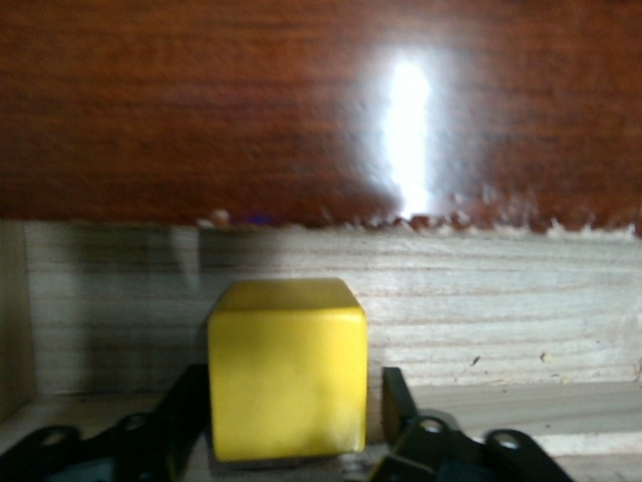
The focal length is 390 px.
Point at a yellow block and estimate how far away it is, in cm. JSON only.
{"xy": [288, 340], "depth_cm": 12.4}
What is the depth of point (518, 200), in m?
0.081
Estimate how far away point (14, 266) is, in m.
0.148
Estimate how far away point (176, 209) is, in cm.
7.5
